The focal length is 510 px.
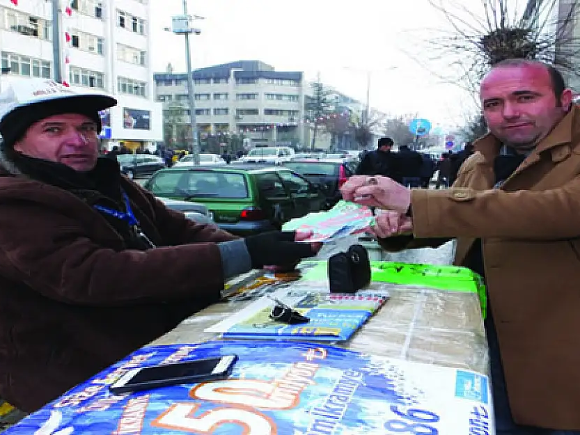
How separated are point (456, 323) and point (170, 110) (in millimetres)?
77111

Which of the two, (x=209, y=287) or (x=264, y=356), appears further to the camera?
(x=209, y=287)

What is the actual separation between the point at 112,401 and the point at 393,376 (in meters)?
0.58

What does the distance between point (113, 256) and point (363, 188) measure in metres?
0.85

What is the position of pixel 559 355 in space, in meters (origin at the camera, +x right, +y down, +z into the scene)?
(0.98, 0.50, 1.81)

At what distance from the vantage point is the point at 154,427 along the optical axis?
0.89 m

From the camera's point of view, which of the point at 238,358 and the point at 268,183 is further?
the point at 268,183

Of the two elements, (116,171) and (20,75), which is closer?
(116,171)

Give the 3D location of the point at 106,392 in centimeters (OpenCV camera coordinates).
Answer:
(-38, 36, 107)

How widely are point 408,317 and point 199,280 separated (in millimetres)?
683

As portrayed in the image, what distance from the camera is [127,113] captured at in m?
46.8

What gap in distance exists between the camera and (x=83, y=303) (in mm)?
1553

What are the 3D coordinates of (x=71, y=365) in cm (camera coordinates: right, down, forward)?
(-69, 47, 162)

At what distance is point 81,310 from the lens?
1.66 metres

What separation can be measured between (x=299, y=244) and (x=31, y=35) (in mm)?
42124

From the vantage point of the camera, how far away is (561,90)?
6.44ft

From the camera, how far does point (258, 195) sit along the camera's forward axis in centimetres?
805

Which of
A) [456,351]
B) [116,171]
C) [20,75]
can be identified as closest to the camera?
[456,351]

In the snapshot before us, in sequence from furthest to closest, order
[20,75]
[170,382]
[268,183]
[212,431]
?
[20,75], [268,183], [170,382], [212,431]

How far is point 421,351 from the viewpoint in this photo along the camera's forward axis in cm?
123

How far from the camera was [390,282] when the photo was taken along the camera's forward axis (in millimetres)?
2006

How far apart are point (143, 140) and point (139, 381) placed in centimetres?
5165

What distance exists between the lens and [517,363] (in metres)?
1.89
